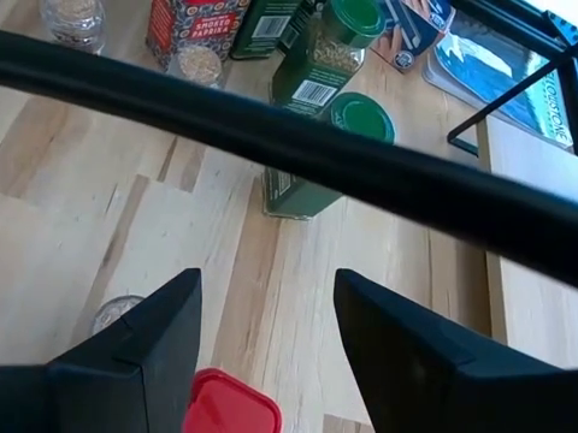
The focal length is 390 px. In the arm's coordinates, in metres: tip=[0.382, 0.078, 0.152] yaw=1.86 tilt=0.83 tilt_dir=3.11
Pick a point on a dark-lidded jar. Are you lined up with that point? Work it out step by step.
Dark-lidded jar: pixel (320, 64)
Going straight down, the gripper lands at: (169, 343)
Error right in the picture: about 0.081 m
Error up in the picture: about 0.188 m
Picture right, in the arm's axes = (cos(yaw), sin(yaw)) = (cos(1.86), sin(1.86)) = (-0.285, 0.958)
Picture up, in the arm's axes = (-sin(yaw), cos(yaw)) = (-0.958, -0.285)
Move = error right * picture right + error up * picture up = 0.081 * (-0.285, 0.958) + 0.188 * (-0.958, -0.285) = (-0.203, 0.024) m
New position = tip + move = (0.382, 0.078) + (-0.203, 0.024) = (0.179, 0.102) m
Length of the move = sqrt((-0.203)^2 + 0.024^2) = 0.204 m
Lined up (within 0.02 m)? 0.204 >= 0.02, so no
